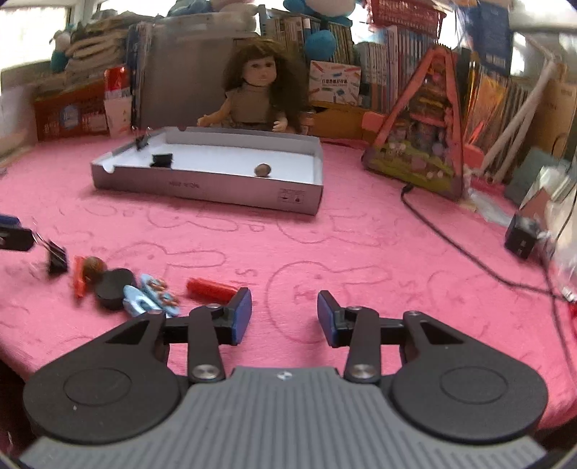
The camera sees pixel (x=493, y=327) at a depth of 166 millimeters.
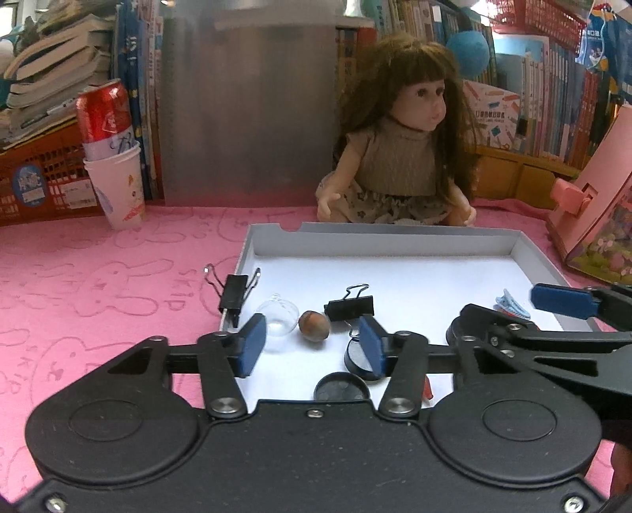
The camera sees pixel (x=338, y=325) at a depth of 213 millimeters.
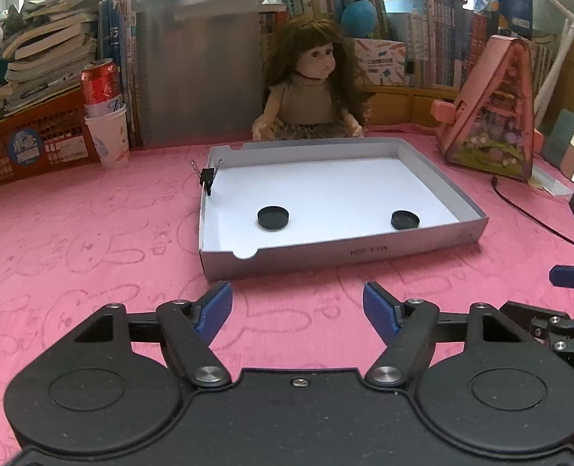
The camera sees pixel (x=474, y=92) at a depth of 399 millimeters.
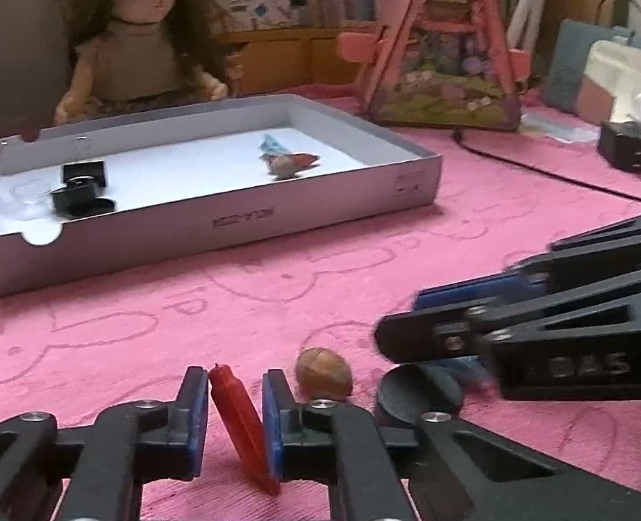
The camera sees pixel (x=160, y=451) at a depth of 93 millimeters.
